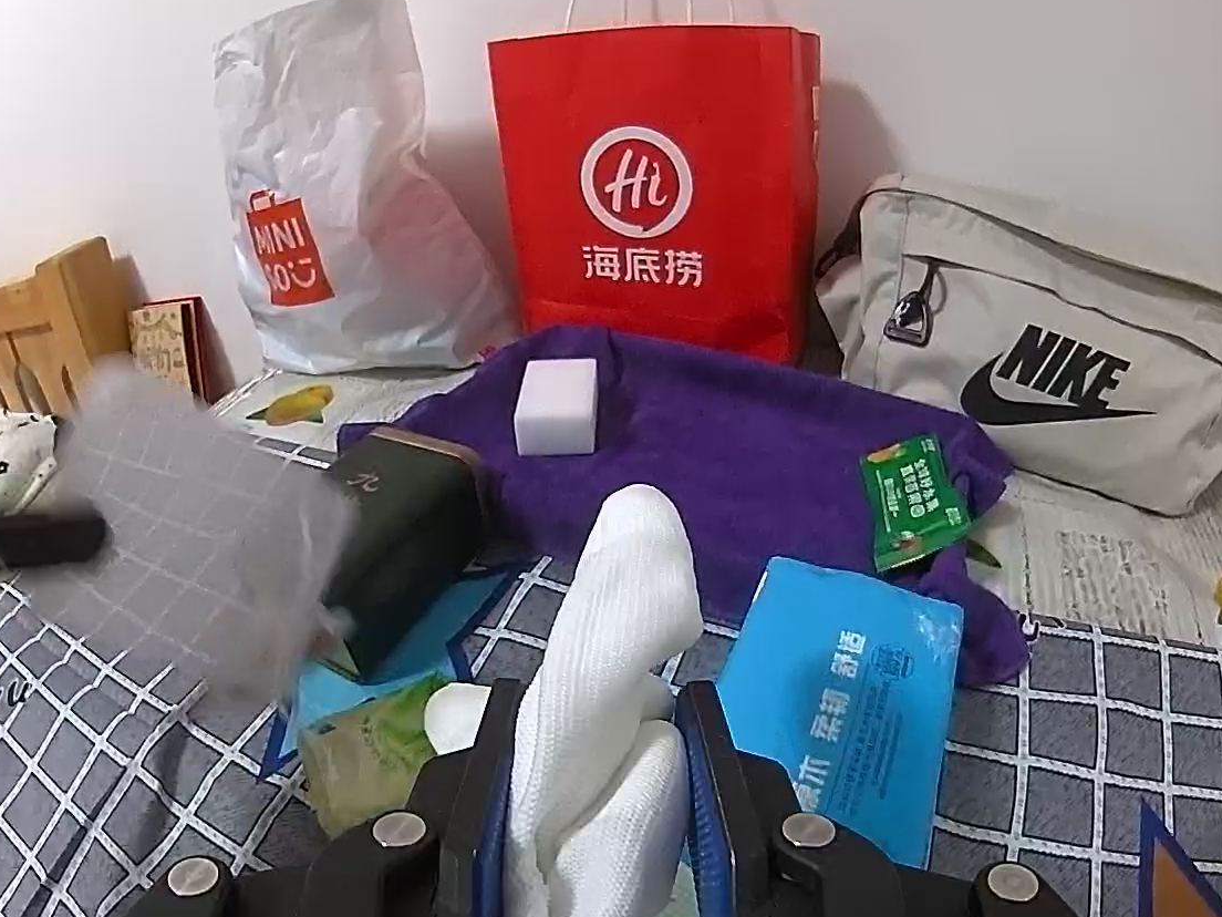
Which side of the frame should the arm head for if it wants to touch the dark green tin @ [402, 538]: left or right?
Left
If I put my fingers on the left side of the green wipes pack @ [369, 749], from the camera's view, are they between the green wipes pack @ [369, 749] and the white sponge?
No
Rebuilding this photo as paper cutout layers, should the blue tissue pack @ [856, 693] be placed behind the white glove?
Yes
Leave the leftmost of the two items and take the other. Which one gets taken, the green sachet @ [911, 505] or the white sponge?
The green sachet
